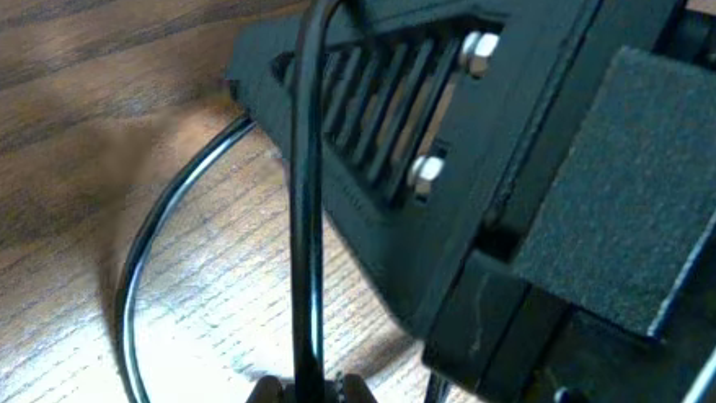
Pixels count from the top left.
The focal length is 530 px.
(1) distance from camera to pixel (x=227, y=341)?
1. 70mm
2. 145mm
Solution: 2.
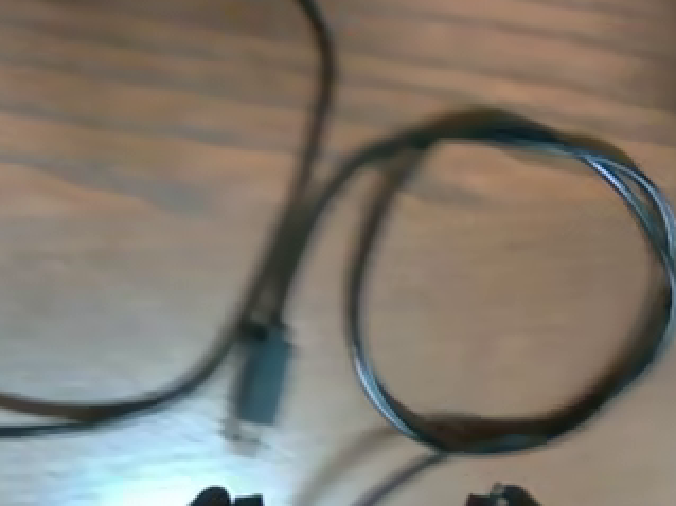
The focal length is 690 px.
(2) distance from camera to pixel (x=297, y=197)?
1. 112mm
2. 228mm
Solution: 2.
